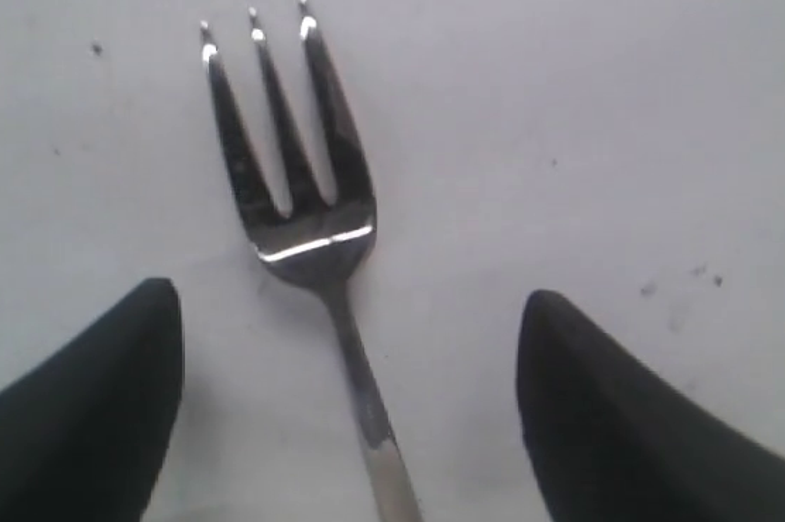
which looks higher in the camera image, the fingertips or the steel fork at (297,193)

the steel fork at (297,193)

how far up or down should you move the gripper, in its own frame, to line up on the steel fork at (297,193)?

2.4 cm up

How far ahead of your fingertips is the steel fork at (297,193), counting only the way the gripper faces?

about 2.2 cm

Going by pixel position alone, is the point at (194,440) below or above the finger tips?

below

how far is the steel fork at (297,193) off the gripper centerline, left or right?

1.2 cm to the left

